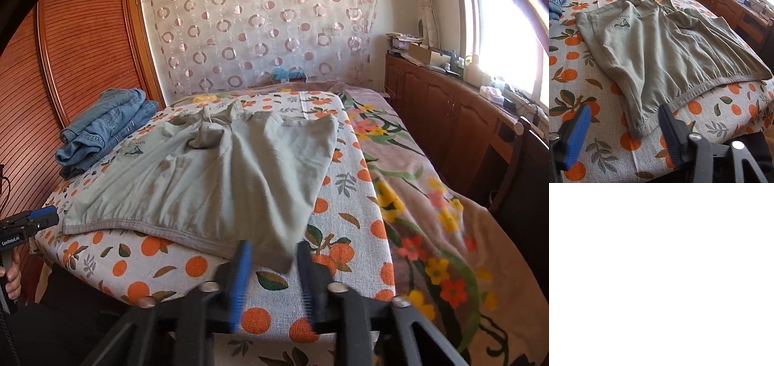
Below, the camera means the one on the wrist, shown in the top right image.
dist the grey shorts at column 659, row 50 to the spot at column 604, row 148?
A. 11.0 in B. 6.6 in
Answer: B
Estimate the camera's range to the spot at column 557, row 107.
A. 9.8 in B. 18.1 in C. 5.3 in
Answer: C
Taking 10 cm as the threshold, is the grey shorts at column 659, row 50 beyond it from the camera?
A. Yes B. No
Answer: A
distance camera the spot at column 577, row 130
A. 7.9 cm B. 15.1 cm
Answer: A
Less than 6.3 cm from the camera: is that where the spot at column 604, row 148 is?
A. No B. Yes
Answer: A
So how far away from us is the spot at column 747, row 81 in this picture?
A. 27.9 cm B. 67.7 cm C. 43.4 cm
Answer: A
